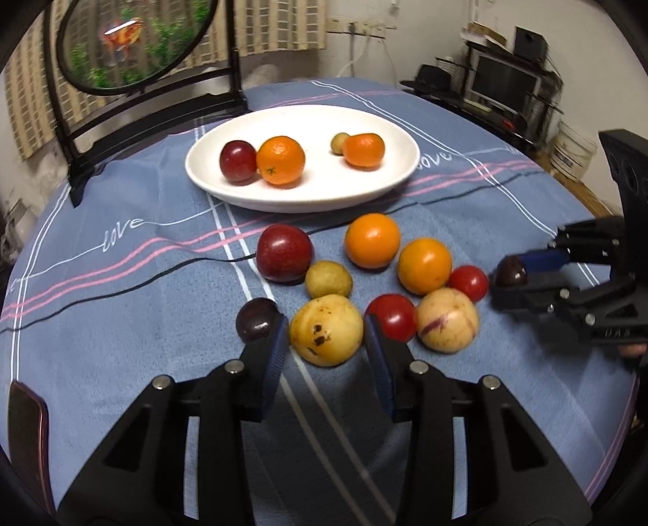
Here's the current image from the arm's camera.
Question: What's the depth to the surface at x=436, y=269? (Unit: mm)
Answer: 139 mm

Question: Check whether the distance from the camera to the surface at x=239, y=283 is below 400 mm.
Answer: yes

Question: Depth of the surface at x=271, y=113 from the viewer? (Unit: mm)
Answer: 317 mm

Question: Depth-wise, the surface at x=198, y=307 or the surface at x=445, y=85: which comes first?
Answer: the surface at x=198, y=307

